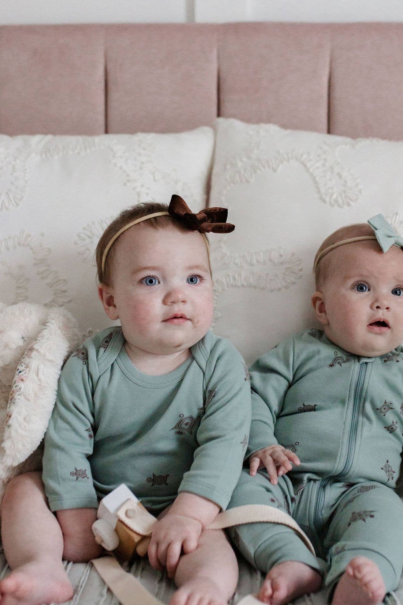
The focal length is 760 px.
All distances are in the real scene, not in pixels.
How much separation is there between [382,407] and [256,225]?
0.37 meters

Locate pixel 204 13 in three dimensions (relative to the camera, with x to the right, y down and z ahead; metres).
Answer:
(0.01, -0.65, 1.67)

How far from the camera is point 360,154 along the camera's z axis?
52.6 inches

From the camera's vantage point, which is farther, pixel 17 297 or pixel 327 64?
pixel 327 64

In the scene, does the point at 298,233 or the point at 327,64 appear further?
the point at 327,64

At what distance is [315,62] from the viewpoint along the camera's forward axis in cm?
154

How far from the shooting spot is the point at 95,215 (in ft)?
4.34

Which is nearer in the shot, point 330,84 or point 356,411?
point 356,411

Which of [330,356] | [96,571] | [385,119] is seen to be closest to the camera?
[96,571]

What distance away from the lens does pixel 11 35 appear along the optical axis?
1.61 metres

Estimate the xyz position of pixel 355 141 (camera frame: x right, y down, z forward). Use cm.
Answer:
(29, -30, 138)

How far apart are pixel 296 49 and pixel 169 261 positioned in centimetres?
66

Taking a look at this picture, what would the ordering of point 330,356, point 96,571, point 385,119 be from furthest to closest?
point 385,119 → point 330,356 → point 96,571

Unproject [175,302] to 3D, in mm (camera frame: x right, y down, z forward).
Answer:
(-37, 0, 1120)

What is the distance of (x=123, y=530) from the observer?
1.04 m

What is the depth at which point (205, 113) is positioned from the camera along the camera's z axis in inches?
62.0

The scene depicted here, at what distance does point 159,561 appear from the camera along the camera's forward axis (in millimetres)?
1005

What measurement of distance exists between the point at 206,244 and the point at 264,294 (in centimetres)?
15

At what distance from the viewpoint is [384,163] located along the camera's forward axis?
1314 mm

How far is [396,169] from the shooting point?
4.27ft

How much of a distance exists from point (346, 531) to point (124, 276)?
1.58 ft

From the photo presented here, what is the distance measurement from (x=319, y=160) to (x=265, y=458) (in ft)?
1.74

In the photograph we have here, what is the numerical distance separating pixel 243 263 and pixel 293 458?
344 millimetres
